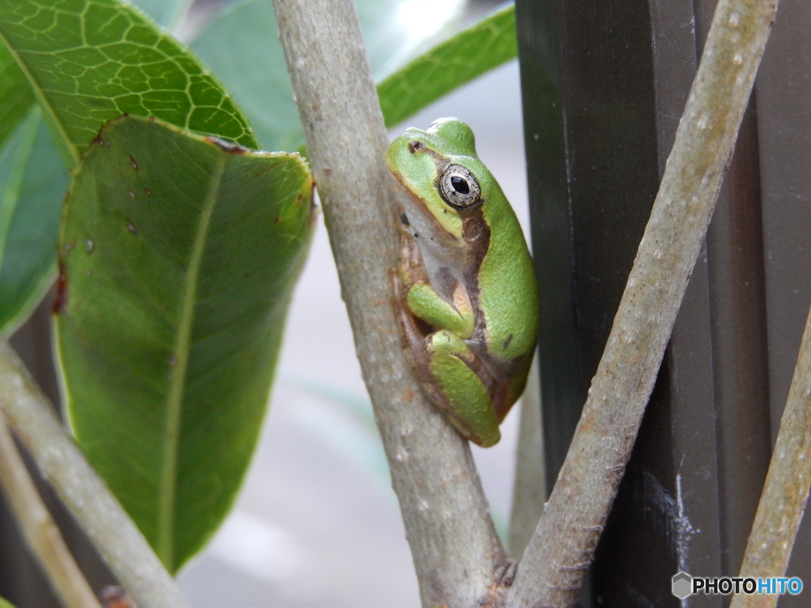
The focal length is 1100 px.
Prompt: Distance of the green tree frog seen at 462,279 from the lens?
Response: about 12.8 centimeters

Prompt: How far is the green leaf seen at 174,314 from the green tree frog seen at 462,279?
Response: about 3.9 centimeters

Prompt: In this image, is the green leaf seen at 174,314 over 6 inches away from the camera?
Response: no

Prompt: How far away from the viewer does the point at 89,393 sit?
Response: about 10.8 centimeters

